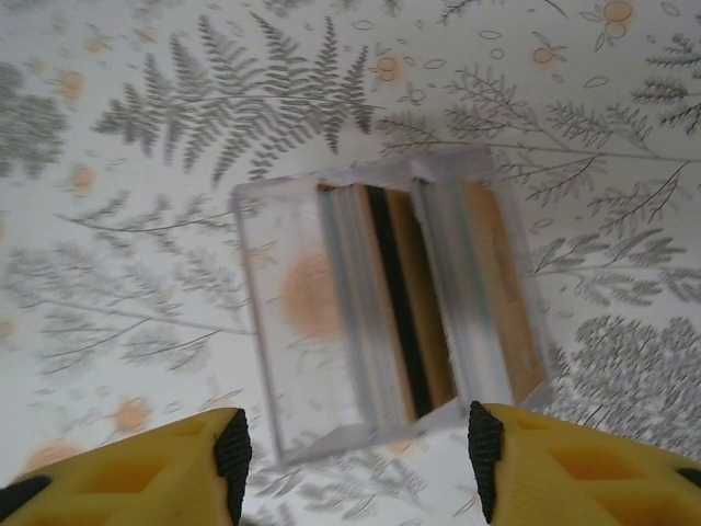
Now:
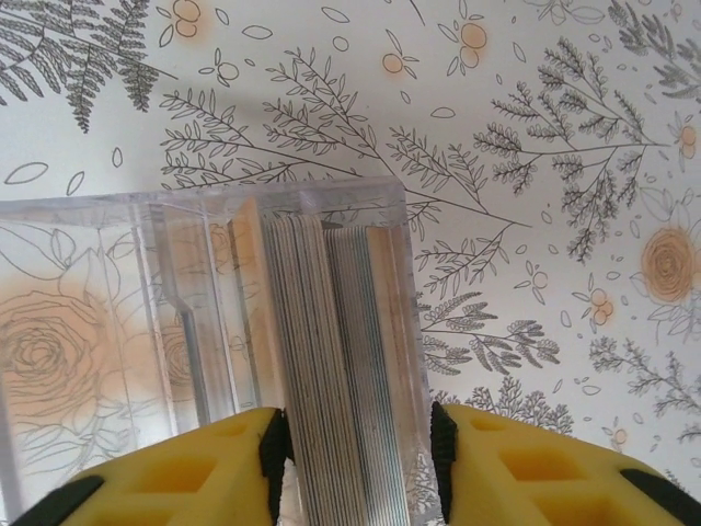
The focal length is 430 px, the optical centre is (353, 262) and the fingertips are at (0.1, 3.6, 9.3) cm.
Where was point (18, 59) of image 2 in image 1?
[297, 121]
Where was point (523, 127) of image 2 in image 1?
[686, 73]
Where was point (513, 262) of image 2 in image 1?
[695, 197]
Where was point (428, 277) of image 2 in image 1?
[603, 220]
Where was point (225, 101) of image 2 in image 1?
[417, 115]
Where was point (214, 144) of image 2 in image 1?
[413, 145]
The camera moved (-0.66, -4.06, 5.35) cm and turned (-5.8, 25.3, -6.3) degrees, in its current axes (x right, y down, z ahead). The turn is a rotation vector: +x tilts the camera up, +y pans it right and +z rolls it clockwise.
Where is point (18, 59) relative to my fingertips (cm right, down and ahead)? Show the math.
Same point in image 1: (297, 121)
Lens distortion: too large to triangulate
Depth: about 13.3 cm
Right of the camera: about -10.5 cm
Down from the camera: about -6.4 cm
Offset = (right, down, depth) - fingertips = (-10.5, -6.4, 13.3) - (0.1, 3.6, 9.3) = (-10.6, -10.0, 4.0) cm
Between the fingers? no
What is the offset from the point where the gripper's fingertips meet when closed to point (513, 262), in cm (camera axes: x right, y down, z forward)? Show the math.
Same point in image 1: (695, 197)
Lens distortion: small
Corrected for the turn = (695, 197) rotated by (5.8, -25.3, 6.3) degrees = (463, 191)
Parallax in y = 191 - 262 = -71 px
Pixels from centre = 191 - 262 = -71 px
Depth = (focal length * move down - pixels from centre * move ahead) / parallax = (430 * (-4.06) - (-71) * 5.35) / (-71) = (-1745.8 - (-379.85)) / (-71) = -1365.95 / (-71) = 19.2 cm
Right of the camera = (x - centre x) * depth / focal length = (513 - 353) * 19.2 / 430 = 7.1 cm
Down from the camera = (y - centre y) * depth / focal length = (262 - 262) * 19.2 / 430 = 0.0 cm
Offset = (right, down, depth) - fingertips = (7.1, 0.0, 19.2) - (0.1, 3.6, 9.3) = (7.0, -3.6, 9.9) cm
Between the fingers? no
